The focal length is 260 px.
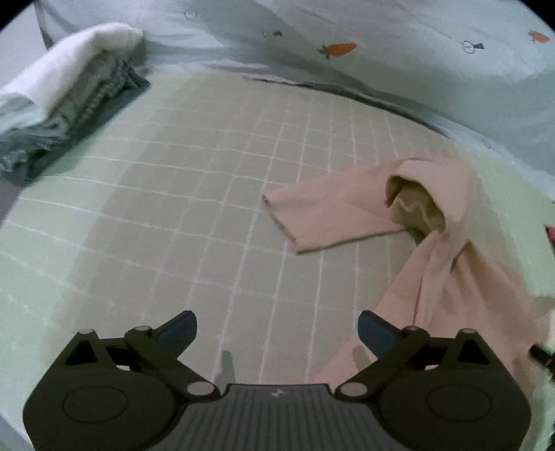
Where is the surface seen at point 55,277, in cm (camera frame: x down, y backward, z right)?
(3.4, -21.2, -22.9)

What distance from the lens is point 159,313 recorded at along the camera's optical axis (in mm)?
207

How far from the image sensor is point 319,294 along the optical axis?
0.22 meters

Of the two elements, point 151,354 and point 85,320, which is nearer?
point 151,354

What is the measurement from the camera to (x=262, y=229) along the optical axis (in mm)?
257

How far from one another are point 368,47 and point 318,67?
4.48 inches

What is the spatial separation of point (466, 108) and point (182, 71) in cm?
64.8

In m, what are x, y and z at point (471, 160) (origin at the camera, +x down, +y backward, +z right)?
(-0.179, -0.388, 0.427)

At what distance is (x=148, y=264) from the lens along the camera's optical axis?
0.23m

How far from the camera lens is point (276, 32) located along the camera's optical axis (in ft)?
1.21

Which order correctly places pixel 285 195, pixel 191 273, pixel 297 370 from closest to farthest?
pixel 297 370, pixel 191 273, pixel 285 195

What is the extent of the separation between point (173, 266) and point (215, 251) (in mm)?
43

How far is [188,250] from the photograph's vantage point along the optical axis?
0.786ft

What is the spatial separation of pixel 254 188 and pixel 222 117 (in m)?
0.17

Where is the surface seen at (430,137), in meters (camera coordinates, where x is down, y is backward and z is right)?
(-0.217, -0.403, 0.328)

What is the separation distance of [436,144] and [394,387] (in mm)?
508

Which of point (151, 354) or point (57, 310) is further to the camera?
point (57, 310)

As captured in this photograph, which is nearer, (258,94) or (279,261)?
(279,261)

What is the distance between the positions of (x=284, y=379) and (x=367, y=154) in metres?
0.32

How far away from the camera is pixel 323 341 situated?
7.95 inches

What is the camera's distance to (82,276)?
0.710 ft

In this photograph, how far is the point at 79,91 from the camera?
263mm

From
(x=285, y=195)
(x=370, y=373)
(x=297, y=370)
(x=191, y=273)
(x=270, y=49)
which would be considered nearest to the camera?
(x=370, y=373)
